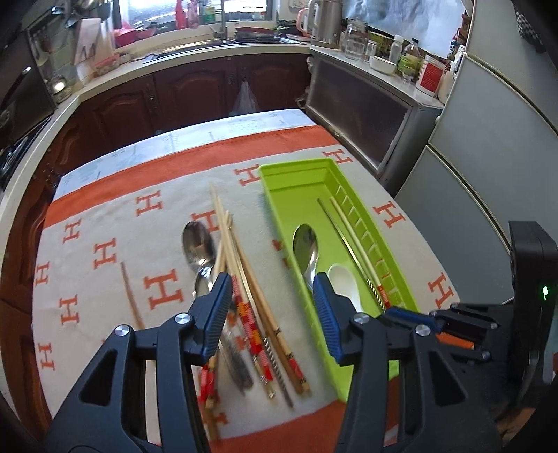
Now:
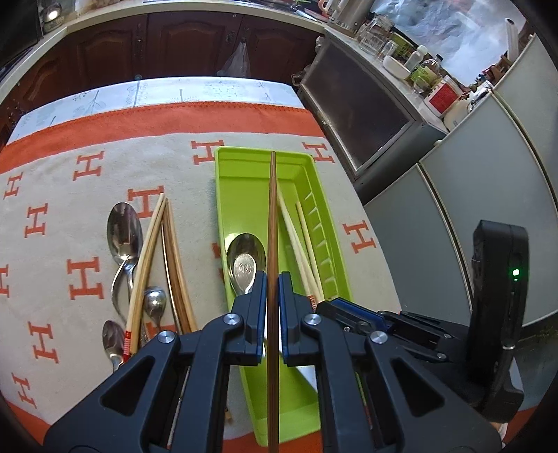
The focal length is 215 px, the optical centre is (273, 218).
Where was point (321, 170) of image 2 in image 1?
[345, 170]
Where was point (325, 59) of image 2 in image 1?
[320, 76]
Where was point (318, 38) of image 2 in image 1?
[308, 59]
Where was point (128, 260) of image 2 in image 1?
[205, 265]
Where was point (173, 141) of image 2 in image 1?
[218, 172]
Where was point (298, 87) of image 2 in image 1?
[305, 109]
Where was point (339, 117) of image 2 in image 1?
[349, 126]
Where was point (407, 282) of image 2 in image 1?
[450, 258]
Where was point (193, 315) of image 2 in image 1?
[265, 299]
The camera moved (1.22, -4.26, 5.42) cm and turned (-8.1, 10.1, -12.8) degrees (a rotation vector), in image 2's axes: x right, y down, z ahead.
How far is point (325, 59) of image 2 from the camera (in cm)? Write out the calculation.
Match in image 1: (320, 76)
Lens distortion: too large to triangulate
Depth ~ 71.9 cm
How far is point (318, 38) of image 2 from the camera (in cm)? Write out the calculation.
Match in image 1: (308, 59)
Lens distortion: too large to triangulate
Depth ~ 69.1 cm
